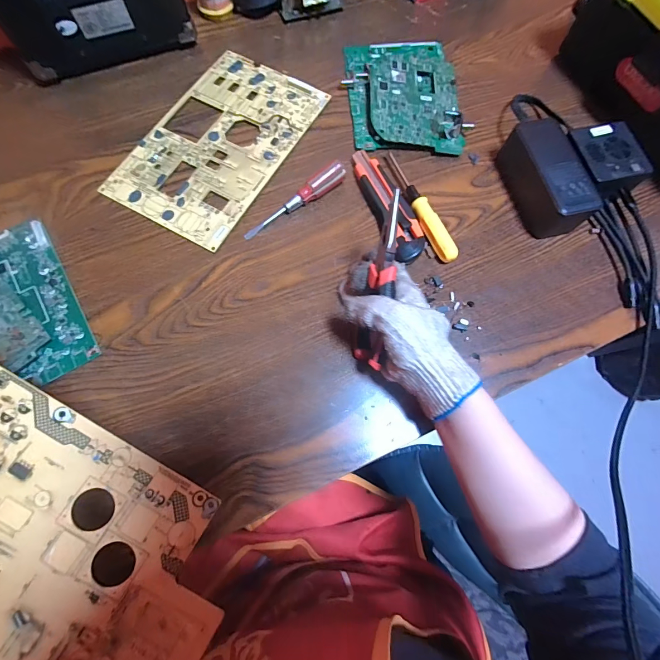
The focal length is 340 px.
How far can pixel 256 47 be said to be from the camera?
18.95 inches

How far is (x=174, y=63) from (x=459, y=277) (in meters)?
0.470

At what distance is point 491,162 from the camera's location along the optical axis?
1.415ft

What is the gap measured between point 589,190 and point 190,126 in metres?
0.473

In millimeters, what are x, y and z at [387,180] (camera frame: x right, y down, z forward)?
(69, -179, 404)

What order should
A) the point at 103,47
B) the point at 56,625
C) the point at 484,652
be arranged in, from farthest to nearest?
the point at 103,47
the point at 484,652
the point at 56,625

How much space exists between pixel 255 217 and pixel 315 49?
11.40 inches

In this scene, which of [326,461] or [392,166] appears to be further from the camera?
[392,166]

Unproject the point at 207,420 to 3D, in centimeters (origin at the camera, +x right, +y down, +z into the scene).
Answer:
(-12.2, 9.0, 33.4)

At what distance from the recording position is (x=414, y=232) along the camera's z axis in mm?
380

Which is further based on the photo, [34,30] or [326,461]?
[34,30]

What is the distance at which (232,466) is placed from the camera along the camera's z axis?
1.066 feet

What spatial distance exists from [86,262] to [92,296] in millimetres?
43

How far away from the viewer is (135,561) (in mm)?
204

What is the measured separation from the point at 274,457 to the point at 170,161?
36.6 centimetres

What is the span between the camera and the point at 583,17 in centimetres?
43.6

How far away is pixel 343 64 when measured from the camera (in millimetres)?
471

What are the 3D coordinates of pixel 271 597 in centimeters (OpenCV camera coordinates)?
(-7.0, 32.1, 40.4)

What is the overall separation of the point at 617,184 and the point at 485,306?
0.717 ft

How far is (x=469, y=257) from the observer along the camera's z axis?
392 millimetres

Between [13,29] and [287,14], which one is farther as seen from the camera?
[287,14]

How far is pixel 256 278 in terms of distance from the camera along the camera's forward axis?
0.376 m

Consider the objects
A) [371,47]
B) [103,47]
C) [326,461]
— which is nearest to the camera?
[326,461]
